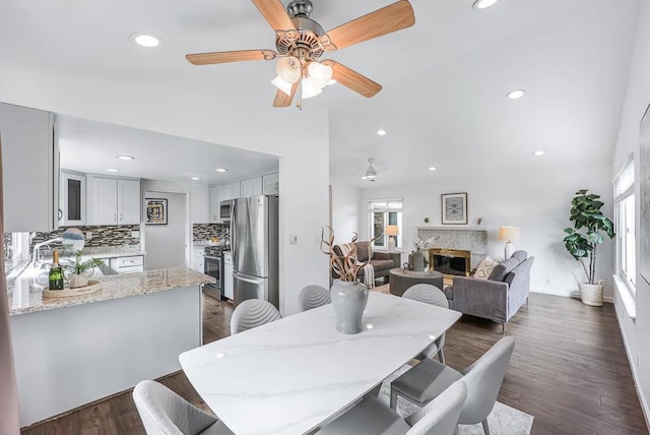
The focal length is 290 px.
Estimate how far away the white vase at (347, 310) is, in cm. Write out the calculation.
Opposite edges: (349, 281), (349, 334)
Actual size ≈ 29.8 cm
Size in pixels = 334 - 281 = 53 px
Distance = focal length * actual size / size in pixels = 290 * 29.8 / 53 = 163.1 cm
